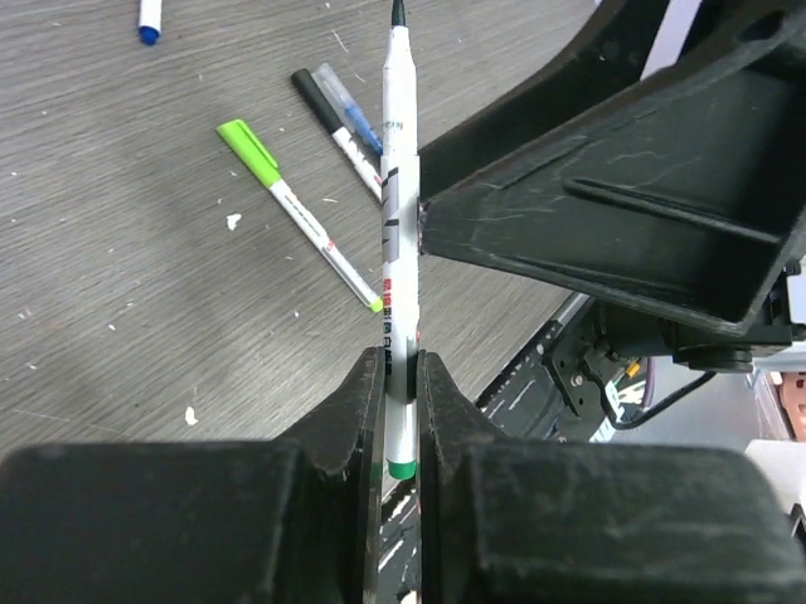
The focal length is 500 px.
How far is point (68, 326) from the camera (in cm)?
22.1
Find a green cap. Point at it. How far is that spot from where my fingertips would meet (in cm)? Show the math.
Where the fingertips would meet: pixel (395, 360), depth ≈ 14.9 cm
Green cap: pixel (236, 132), depth ≈ 26.9 cm
Ahead = object depth − fingertip depth = 26.9 − 14.9 = 12.0 cm
Right of the fingertips ≈ -9.0 cm
Down from the fingertips ≈ -11.1 cm
Distance = √(ahead² + right² + down²) = √(12.0² + (-9.0)² + (-11.1)²) = 18.7 cm
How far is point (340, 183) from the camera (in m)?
0.32
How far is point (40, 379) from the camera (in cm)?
21.3
